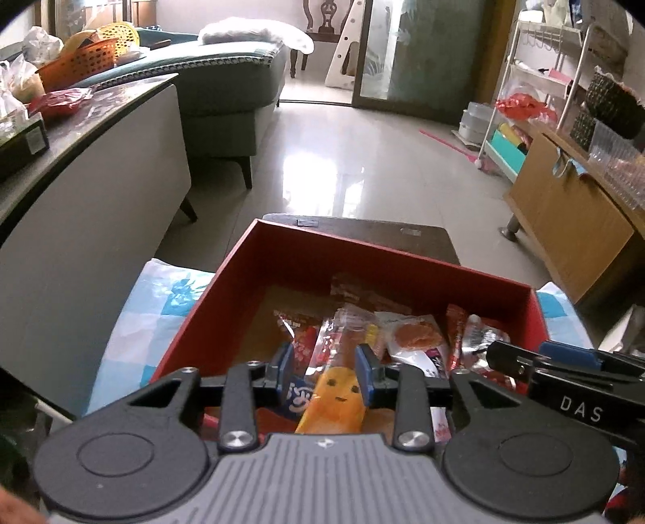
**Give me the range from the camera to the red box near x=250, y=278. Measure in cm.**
26.6 centimeters, roughly.

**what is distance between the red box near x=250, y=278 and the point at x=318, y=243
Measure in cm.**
Roughly 6.9 centimeters.

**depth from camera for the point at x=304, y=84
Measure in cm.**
Roughly 180.4 centimeters.

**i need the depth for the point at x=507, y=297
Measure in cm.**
Roughly 25.2 centimeters from the viewpoint.

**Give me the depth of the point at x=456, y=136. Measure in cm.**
Approximately 137.6 centimeters.

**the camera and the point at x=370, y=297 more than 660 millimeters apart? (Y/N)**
N

